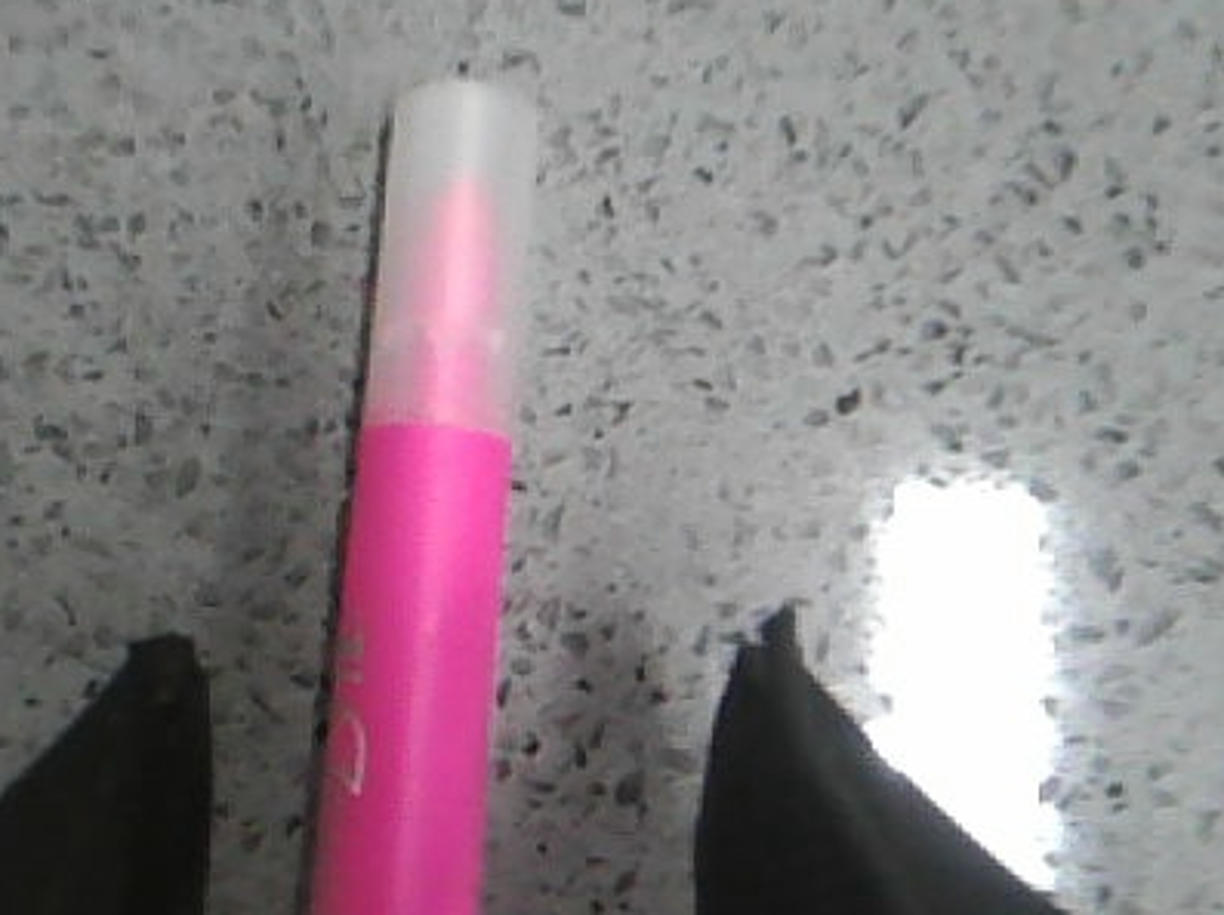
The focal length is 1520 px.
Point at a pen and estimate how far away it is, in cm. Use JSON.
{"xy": [417, 719], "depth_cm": 13.8}
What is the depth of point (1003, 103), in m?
0.161
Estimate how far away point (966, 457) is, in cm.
15.3
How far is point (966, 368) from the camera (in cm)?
15.5
